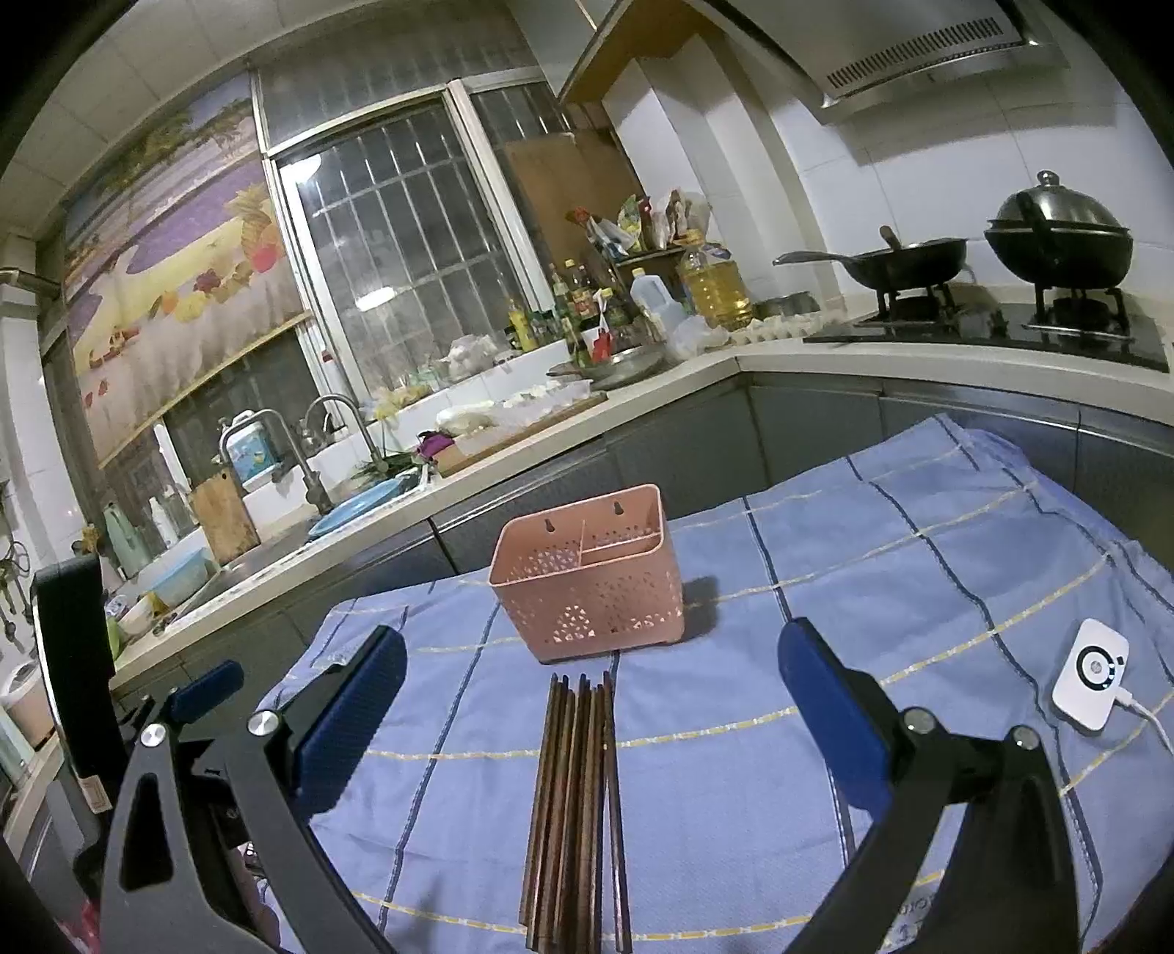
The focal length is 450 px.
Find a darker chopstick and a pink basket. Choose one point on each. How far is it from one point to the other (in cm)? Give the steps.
Darker chopstick: pixel (609, 693), depth ≈ 36.3 cm
Pink basket: pixel (585, 577), depth ≈ 37.4 cm
Gap across the image ≈ 10.3 cm
Depth gap = 37.4 - 36.3 = 1.1 cm
Total distance = √(gap across the image² + depth gap²) = √(10.3² + 1.1²) = 10.4 cm
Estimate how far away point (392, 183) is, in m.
1.234
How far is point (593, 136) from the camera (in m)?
1.290
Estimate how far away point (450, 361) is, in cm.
126.5
